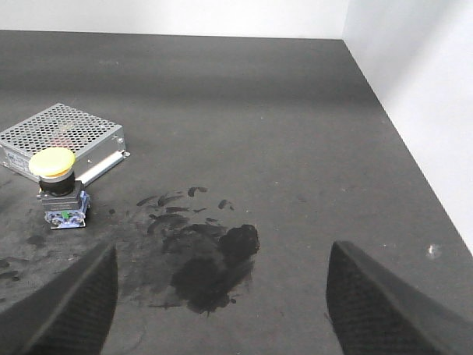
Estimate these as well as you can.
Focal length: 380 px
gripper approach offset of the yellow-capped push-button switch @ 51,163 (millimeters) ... 221
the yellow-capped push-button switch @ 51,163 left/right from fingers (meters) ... 0.15 left
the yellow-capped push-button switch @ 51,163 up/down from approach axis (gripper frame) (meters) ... 0.04 down
